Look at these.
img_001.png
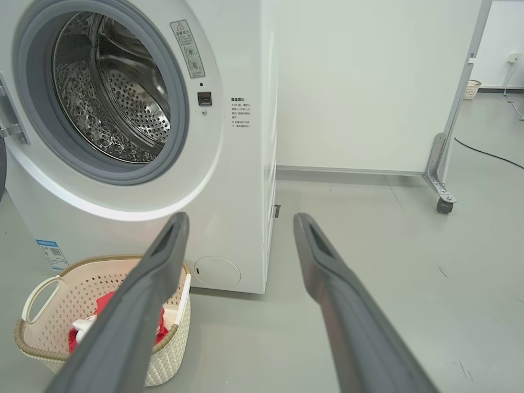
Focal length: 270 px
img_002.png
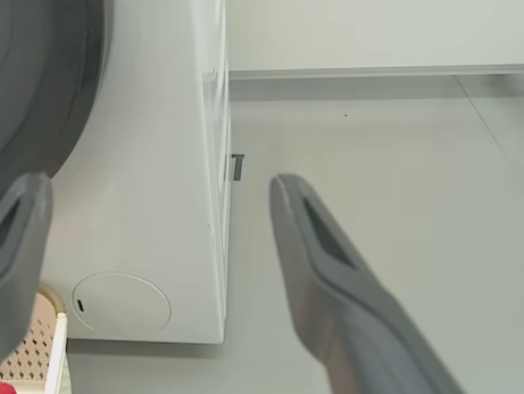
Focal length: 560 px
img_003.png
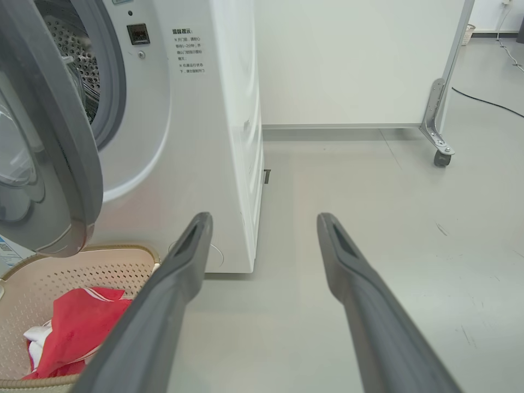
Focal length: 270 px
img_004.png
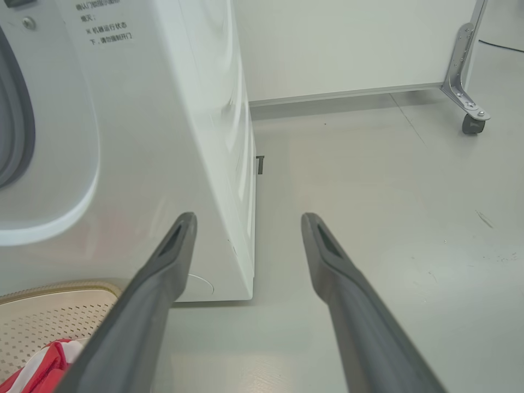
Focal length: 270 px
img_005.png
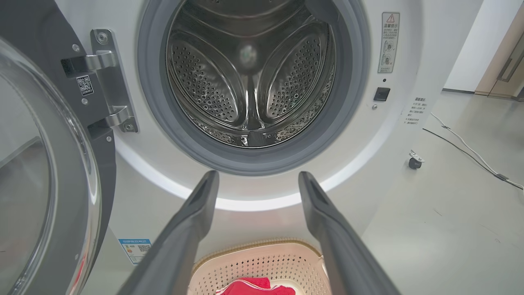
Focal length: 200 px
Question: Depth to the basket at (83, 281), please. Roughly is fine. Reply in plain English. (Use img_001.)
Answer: The basket at (83, 281) appears at a camera distance of 543 mm.

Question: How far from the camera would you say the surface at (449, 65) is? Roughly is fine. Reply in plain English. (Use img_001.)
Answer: The z-distance from the camera to the surface at (449, 65) is 893 mm.

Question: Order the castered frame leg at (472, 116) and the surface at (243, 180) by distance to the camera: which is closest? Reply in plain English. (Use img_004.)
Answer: Looking at the castered frame leg at (472, 116) and the surface at (243, 180), the camera sits closer to the surface at (243, 180).

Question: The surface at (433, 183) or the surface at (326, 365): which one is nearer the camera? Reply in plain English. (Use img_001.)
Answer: Between the surface at (433, 183) and the surface at (326, 365), the one that comes first in depth is the surface at (326, 365).

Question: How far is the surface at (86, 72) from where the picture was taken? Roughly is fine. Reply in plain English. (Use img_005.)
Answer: The photo places the surface at (86, 72) at a depth of 214 mm.

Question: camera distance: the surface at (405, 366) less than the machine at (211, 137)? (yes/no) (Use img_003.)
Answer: Yes.

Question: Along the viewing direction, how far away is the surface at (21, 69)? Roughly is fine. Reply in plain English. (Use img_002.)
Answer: The range from the camera to the surface at (21, 69) is 398 mm.

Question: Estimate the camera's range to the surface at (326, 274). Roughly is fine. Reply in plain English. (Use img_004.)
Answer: The surface at (326, 274) sits 93 mm from the camera.

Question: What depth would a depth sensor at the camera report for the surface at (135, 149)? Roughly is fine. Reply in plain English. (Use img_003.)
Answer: The camera sees the surface at (135, 149) at a depth of 401 mm.

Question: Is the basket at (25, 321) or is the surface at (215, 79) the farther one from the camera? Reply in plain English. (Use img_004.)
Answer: Of the basket at (25, 321) and the surface at (215, 79), the one farther from the camera is the basket at (25, 321).

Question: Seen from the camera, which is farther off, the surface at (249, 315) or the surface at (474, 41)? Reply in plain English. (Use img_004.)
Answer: Comparing the surface at (249, 315) with the surface at (474, 41), the object at greater depth is the surface at (474, 41).

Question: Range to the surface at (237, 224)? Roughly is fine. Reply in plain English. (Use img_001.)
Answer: The surface at (237, 224) is at a depth of 526 mm.

